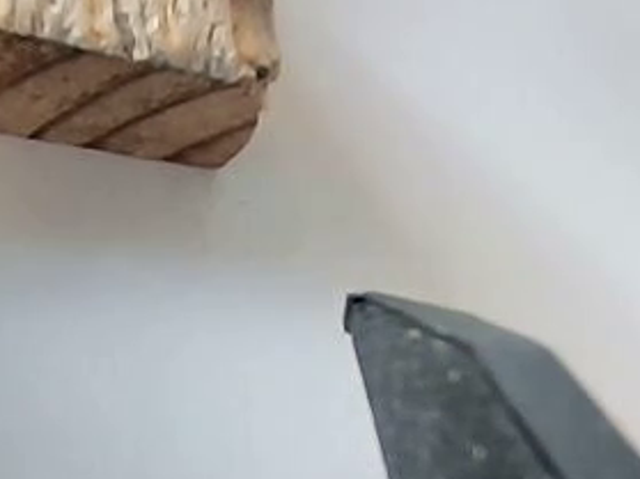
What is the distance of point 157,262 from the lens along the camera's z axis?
0.115 m

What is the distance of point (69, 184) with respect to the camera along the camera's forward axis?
11.2 centimetres

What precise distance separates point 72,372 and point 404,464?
0.050 m

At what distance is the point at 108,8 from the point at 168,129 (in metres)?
0.024

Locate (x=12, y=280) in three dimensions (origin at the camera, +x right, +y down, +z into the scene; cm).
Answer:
(-4.7, 0.6, 10.1)

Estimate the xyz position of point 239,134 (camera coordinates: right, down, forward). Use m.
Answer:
(-0.014, -0.018, 0.119)

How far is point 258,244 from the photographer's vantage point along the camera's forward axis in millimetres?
127

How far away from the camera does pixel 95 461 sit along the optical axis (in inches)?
3.86

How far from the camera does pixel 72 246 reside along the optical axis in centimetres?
10.8

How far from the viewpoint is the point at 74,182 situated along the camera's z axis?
0.113 meters

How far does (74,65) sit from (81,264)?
32mm

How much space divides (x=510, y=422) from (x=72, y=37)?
72 millimetres

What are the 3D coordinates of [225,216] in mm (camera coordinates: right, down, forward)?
(-17, -4, 126)

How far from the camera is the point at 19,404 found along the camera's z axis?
0.313 feet

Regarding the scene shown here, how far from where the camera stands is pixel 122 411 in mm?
103

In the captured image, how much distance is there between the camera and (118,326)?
108 mm
